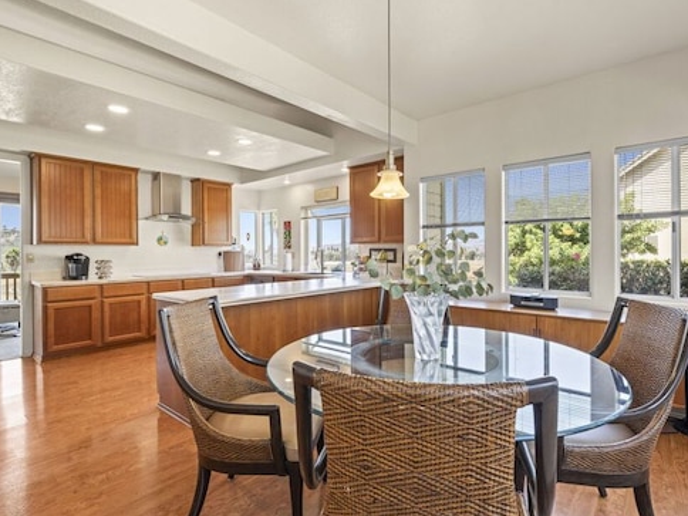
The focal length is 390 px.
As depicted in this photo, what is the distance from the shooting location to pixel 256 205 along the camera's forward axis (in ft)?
25.2

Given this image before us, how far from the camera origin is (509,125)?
388cm

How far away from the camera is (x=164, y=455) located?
244 centimetres

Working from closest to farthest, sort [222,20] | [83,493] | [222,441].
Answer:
1. [222,441]
2. [83,493]
3. [222,20]

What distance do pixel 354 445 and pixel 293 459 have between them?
0.77m

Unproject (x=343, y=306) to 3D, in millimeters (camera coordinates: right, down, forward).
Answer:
(-3, 502, 4130)

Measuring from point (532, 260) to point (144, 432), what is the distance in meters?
3.60

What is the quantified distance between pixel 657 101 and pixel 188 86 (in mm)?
3980

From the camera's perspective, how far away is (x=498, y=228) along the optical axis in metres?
4.02

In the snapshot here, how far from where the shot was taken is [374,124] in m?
3.96

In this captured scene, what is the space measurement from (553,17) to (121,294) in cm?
533

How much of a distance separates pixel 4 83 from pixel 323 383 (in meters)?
3.66

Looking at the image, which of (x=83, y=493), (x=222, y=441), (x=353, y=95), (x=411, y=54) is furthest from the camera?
(x=353, y=95)

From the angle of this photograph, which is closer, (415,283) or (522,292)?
(415,283)

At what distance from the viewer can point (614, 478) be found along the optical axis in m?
1.46

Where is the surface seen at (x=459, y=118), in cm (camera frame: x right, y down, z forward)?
(127, -153, 426)

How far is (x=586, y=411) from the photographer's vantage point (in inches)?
50.4

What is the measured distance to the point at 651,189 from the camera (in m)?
3.12

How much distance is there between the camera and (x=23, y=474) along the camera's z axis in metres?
2.24

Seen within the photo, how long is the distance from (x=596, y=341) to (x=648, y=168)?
4.84 ft

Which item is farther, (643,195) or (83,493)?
(643,195)

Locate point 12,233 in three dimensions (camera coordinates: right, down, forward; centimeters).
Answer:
(-611, -45, 740)

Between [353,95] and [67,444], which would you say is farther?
[353,95]
